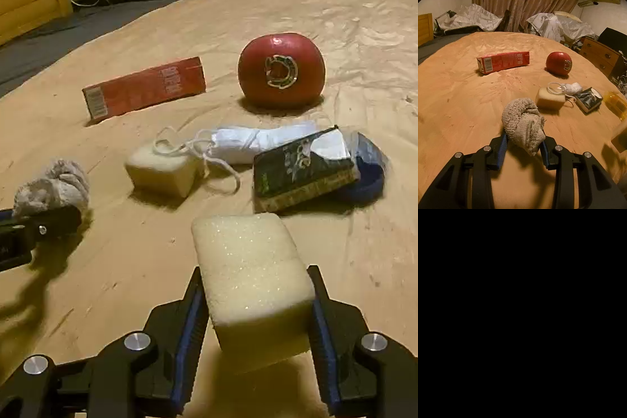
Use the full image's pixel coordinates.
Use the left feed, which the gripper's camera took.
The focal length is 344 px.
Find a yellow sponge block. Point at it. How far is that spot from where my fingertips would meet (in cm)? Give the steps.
Where the fingertips would meet: pixel (258, 278), depth ≈ 12.9 cm
Yellow sponge block: pixel (253, 284), depth ≈ 9.8 cm
Ahead = object depth - fingertip depth = 9.8 - 12.9 = -3.1 cm
Right of the fingertips ≈ -0.2 cm
Down from the fingertips ≈ -0.7 cm
Total distance = √(ahead² + right² + down²) = √((-3.1)² + (-0.2)² + (-0.7)²) = 3.2 cm
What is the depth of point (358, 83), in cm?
35.3
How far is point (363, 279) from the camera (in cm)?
16.2
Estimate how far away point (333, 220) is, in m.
0.197
